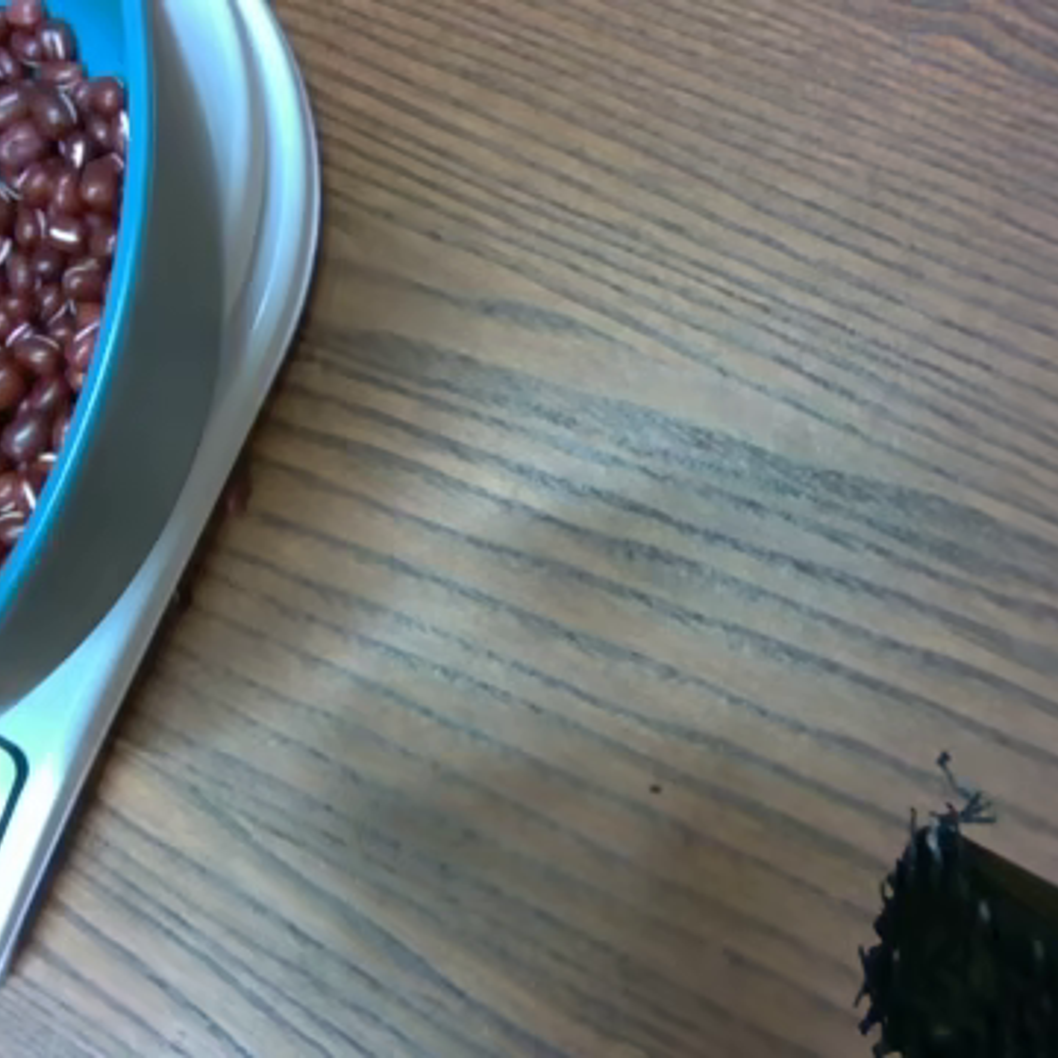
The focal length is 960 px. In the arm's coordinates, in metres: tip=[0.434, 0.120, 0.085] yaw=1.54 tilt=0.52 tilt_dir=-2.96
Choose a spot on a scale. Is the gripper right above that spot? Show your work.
Scale: pixel (7, 780)
Spot straight below the gripper: (492, 740)
Gap right in the image ≈ -0.089 m
Gap up in the image ≈ -0.007 m
Image right, in the arm's axes = (cos(yaw), sin(yaw)) = (cos(1.54), sin(1.54)) = (0.031, 1.000)
Image up, in the arm's axes = (-sin(yaw), cos(yaw)) = (-1.000, 0.031)
Move = gap right · image right + gap up · image up = -0.089 · (0.031, 1.000) + (-0.007) · (-1.000, 0.031) = (0.004, -0.089) m
Target = tip + move = (0.434, 0.120) + (0.004, -0.089) = (0.438, 0.031) m
Distance to move = √(0.004² + (-0.089)²) = 0.089 m
Lined up (within 0.02 m)? 0.089 ≥ 0.02, so no
